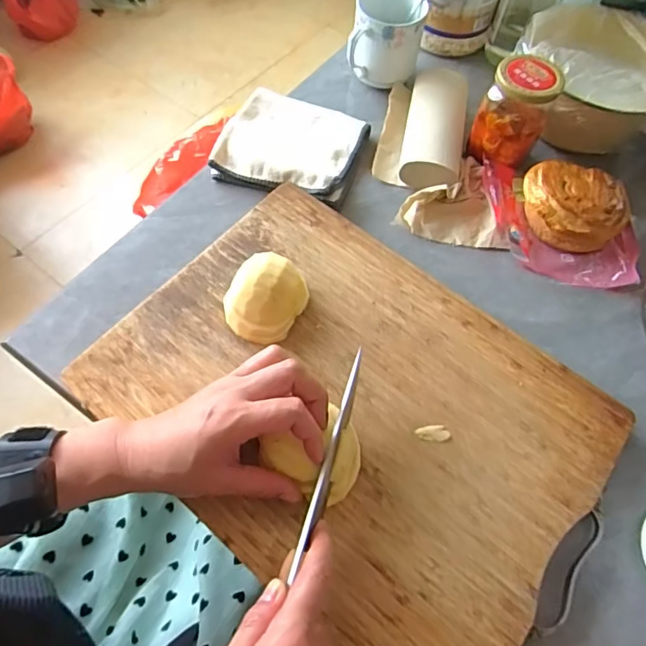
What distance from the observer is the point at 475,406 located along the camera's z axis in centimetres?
42.2

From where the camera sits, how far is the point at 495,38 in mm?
642

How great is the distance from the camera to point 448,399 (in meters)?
0.424

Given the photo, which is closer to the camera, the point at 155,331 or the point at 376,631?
the point at 376,631

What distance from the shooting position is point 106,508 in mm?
508

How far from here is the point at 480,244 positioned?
0.519 meters

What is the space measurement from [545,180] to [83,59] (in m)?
1.498

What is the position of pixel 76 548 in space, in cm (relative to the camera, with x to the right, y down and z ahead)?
(-22.2, 20.2, 48.6)

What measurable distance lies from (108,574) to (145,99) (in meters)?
1.294

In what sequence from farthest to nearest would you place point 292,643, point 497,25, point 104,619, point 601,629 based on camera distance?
point 497,25 > point 104,619 > point 601,629 > point 292,643

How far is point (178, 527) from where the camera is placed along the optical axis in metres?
0.543

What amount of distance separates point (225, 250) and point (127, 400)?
6.19 inches

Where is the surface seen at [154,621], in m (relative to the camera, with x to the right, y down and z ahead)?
(-0.143, 0.252, 0.461)

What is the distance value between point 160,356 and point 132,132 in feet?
3.674

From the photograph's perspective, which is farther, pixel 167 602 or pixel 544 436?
pixel 167 602

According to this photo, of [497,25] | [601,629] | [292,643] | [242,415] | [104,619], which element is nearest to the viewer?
[292,643]

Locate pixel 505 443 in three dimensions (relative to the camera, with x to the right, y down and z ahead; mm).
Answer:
(141, 92, 409)

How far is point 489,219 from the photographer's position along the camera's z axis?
52.6 centimetres

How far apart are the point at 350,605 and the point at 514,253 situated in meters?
0.346

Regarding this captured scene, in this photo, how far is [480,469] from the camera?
1.313 feet

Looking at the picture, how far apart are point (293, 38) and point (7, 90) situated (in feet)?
2.682

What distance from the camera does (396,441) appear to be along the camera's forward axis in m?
0.410

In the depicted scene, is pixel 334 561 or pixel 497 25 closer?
pixel 334 561
